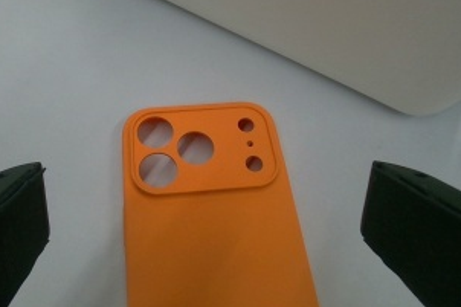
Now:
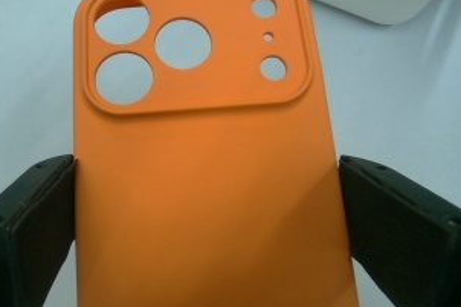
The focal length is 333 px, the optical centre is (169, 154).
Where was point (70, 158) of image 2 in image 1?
on the gripper
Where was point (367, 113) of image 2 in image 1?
hidden
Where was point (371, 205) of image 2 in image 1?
on the gripper
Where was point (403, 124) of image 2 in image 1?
hidden
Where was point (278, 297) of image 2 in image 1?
out of view
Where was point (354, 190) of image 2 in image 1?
on the gripper
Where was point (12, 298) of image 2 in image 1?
on the gripper
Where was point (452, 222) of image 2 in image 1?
on the gripper
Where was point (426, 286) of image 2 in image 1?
on the gripper
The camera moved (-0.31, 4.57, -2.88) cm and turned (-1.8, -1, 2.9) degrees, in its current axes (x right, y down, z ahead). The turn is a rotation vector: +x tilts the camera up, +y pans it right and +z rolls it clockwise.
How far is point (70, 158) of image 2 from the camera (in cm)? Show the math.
In image 1: it moves with the camera, so can't triangulate
Depth by eye ≈ 8.8 cm
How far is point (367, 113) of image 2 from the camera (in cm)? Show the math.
In image 1: hidden, so can't triangulate
Depth by eye ≈ 18.1 cm
